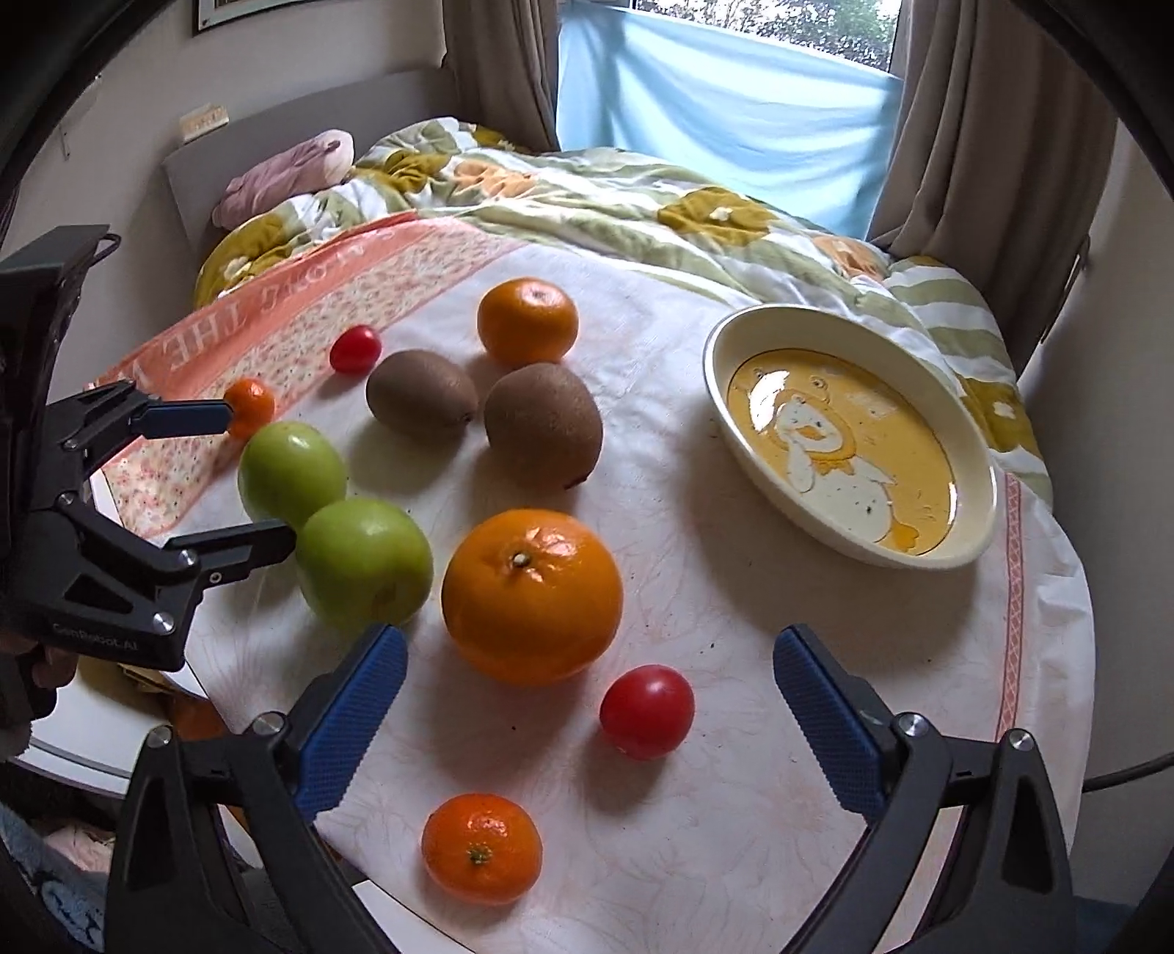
- Which side of the image is free of the small red fruit @ (356,352), right or left?
- Right
- Which of the small red fruit @ (356,352) or the small orange fruit @ (532,591) would a wiper moving downward from the image's top border reach sooner?
- The small red fruit
- Sweeping your gaze up the frame from its lower edge, which would you notice first, the small red fruit @ (356,352) or the small orange fruit @ (532,591)?
- The small orange fruit
- Which side edge of the frame is the small red fruit @ (356,352) farthest from: left or right?
- Right
